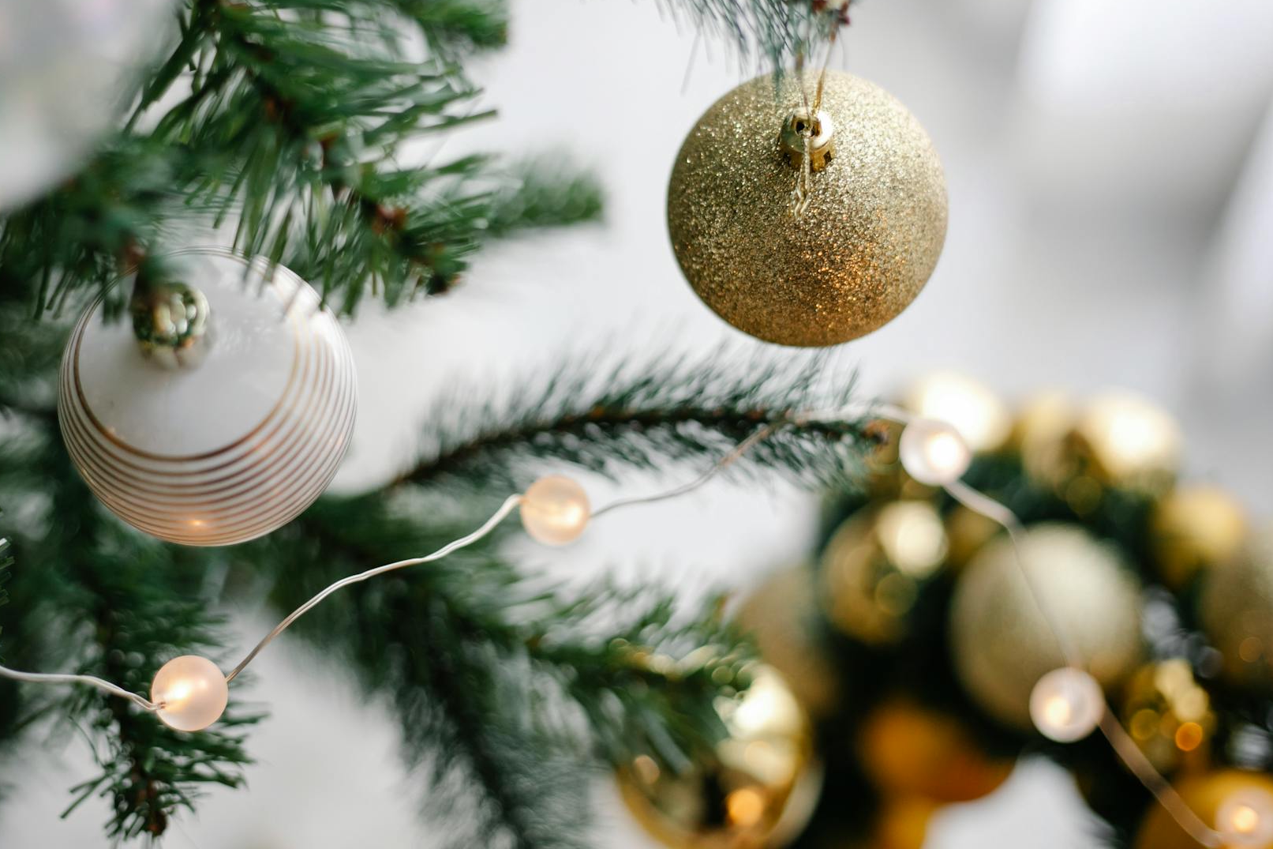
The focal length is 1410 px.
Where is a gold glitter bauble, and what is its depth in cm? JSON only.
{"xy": [813, 238], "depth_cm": 29.3}
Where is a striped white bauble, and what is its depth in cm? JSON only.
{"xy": [215, 407], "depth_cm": 27.6}
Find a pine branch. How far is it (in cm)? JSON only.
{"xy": [642, 420], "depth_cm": 35.3}
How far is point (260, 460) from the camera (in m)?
0.278
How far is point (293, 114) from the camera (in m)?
0.251
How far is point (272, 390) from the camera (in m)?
0.278
